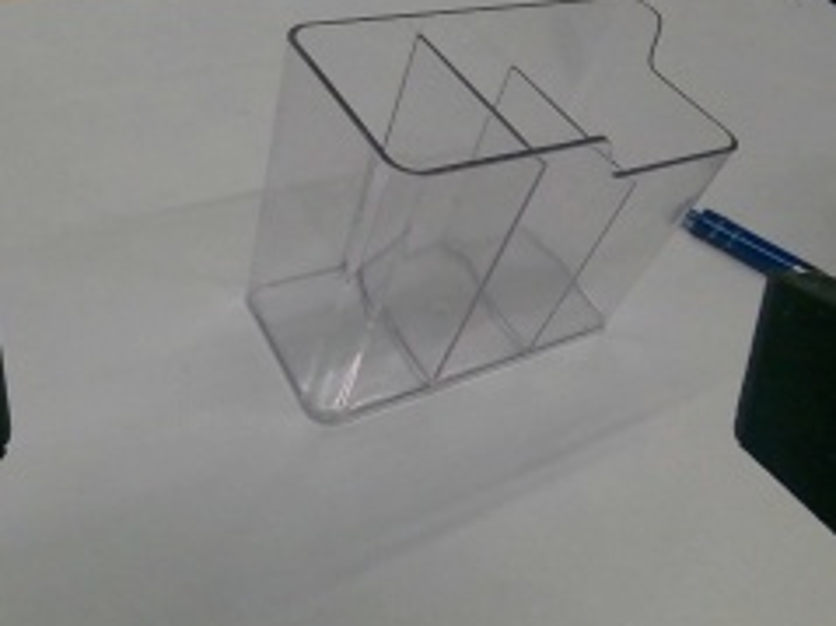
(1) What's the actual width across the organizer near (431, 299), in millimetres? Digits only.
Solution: 143
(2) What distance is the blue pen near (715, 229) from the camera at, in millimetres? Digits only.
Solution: 328
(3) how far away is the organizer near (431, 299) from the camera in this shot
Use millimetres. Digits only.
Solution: 204
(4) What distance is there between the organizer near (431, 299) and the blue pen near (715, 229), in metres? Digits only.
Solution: 0.190
